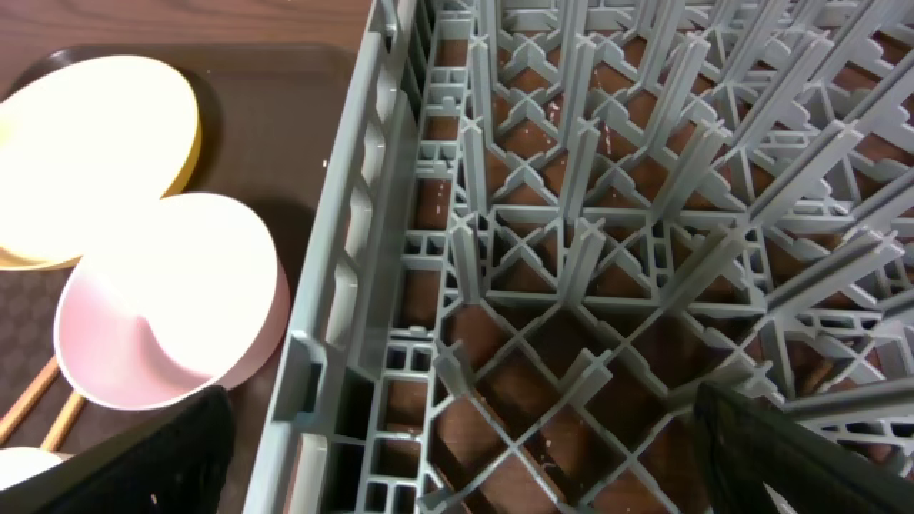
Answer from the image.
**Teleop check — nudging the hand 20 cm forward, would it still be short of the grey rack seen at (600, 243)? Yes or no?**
No

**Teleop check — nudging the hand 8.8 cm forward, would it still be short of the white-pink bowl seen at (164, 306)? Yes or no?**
Yes

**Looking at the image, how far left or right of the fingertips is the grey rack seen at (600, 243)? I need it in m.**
For the grey rack seen at (600, 243): 0.059 m right.

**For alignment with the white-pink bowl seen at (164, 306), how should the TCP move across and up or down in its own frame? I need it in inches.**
In the tool frame, pointing the fingers straight at the white-pink bowl seen at (164, 306) calls for a shift of 6.9 in left and 2.9 in down.

